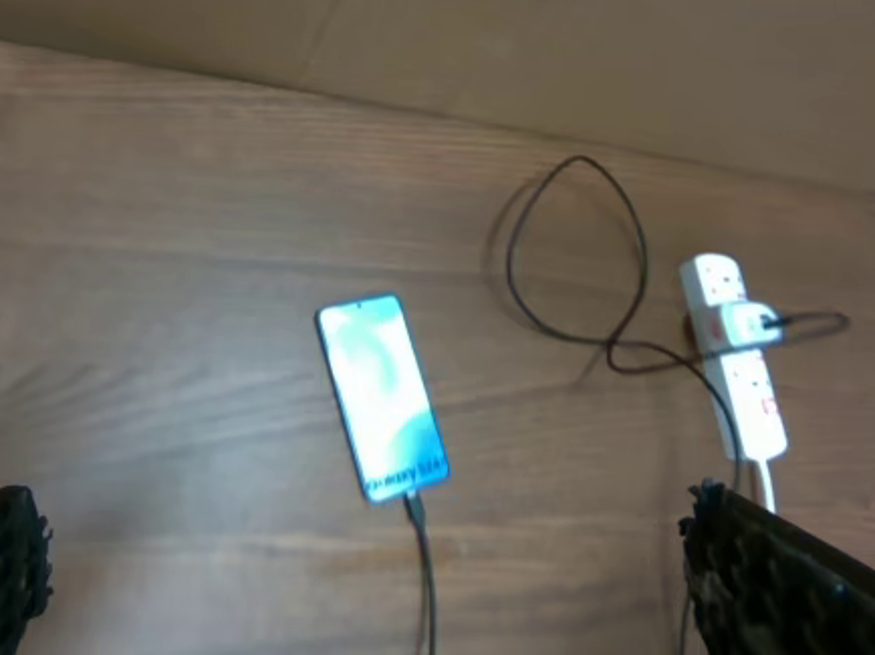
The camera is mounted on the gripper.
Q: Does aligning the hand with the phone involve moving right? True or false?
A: True
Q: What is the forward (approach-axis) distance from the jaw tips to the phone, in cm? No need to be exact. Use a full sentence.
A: Ignoring sideways offset, the phone is ahead of the fingertips along the gripper's pointing direction by 35 centimetres.
